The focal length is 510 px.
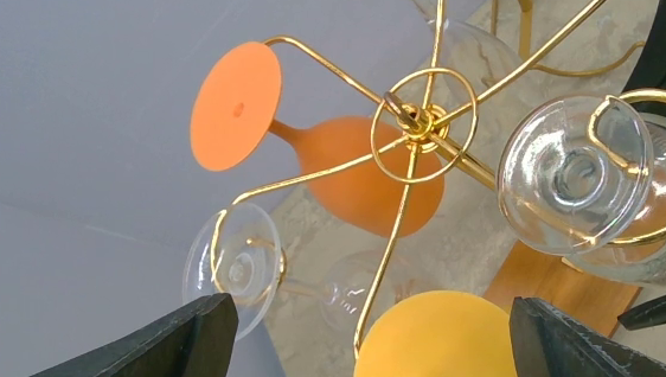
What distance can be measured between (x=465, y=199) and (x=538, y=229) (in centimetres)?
40.4

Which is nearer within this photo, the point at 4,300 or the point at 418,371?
the point at 418,371

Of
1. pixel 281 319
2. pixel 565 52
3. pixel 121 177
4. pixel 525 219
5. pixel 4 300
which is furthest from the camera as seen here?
pixel 281 319

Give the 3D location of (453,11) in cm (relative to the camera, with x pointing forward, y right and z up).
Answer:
(63.9, 15.1, 22.1)

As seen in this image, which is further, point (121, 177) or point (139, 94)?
point (121, 177)

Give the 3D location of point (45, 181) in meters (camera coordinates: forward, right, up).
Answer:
(0.589, -0.306, 0.005)

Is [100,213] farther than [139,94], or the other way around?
[100,213]

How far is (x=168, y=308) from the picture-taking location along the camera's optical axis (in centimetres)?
64.4

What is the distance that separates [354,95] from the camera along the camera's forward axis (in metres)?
0.673

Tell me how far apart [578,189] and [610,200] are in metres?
0.011

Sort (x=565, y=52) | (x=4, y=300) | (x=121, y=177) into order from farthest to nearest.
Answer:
(x=121, y=177) → (x=565, y=52) → (x=4, y=300)

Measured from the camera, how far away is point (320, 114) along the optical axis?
673 mm

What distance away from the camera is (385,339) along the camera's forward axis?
19.7cm

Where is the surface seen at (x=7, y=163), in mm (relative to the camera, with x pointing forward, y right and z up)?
(558, -325, 24)

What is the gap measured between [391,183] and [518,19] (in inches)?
14.43

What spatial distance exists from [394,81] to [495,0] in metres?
0.160

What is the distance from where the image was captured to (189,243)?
2.428 feet

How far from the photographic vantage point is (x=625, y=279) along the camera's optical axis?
0.600ft

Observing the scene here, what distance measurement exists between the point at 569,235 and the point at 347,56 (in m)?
0.499

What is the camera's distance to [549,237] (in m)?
0.170

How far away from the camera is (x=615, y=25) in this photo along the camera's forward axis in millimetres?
522

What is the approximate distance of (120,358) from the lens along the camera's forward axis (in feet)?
0.315

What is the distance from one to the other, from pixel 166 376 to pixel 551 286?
434 mm
